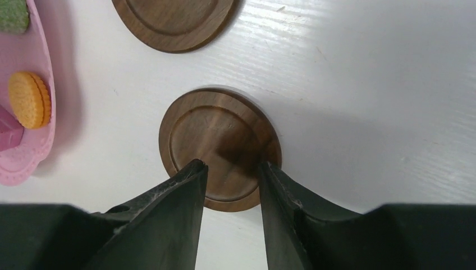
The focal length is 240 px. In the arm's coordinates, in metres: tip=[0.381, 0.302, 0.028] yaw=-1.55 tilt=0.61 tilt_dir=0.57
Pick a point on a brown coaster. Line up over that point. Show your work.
Brown coaster: at (219, 132)
Where the gripper would land: (237, 156)
Gap right in the image: about -0.014 m
Gap up in the image: about 0.014 m
Image right, in the arm's axes = (cos(yaw), sin(yaw)) = (cos(-1.55), sin(-1.55)) = (0.021, -1.000)
Image up, in the arm's axes = (-sin(yaw), cos(yaw)) = (1.000, 0.021)
Move = gap right * image right + gap up * image up = -0.014 * (0.021, -1.000) + 0.014 * (1.000, 0.021) = (0.014, 0.014) m
Goal = tip + move = (0.381, 0.302) + (0.014, 0.014) = (0.395, 0.316) m
Distance to move = sqrt(0.014^2 + 0.014^2) = 0.01980 m
Lined up before moving (within 0.02 m)? 0.01980 < 0.02, so yes
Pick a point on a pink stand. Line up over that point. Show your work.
Pink stand: at (30, 56)
Where the gripper would land: (237, 156)
Gap right in the image: about -0.178 m
Gap up in the image: about 0.059 m
Image right, in the arm's axes = (cos(yaw), sin(yaw)) = (cos(-1.55), sin(-1.55)) = (0.021, -1.000)
Image up, in the arm's axes = (-sin(yaw), cos(yaw)) = (1.000, 0.021)
Move = gap right * image right + gap up * image up = -0.178 * (0.021, -1.000) + 0.059 * (1.000, 0.021) = (0.055, 0.179) m
Goal = tip + move = (0.381, 0.302) + (0.055, 0.179) = (0.436, 0.481) m
Distance to move = sqrt(0.055^2 + 0.179^2) = 0.187 m
Lined up before moving (within 0.02 m)? 0.187 >= 0.02, so no
